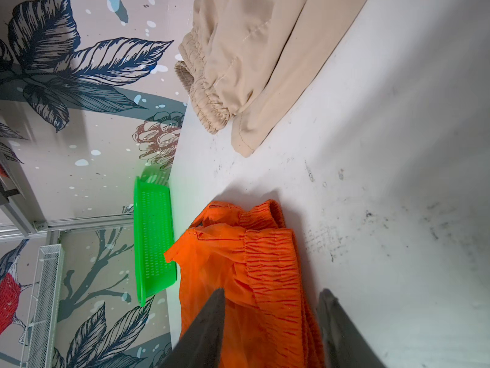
What is the distance between the camera and the orange cloth at [234, 252]? -> approx. 204 mm
Which way, and how far, should the hand shift sideways to be centered on the orange cloth at [234, 252]? -> 34 mm to the left
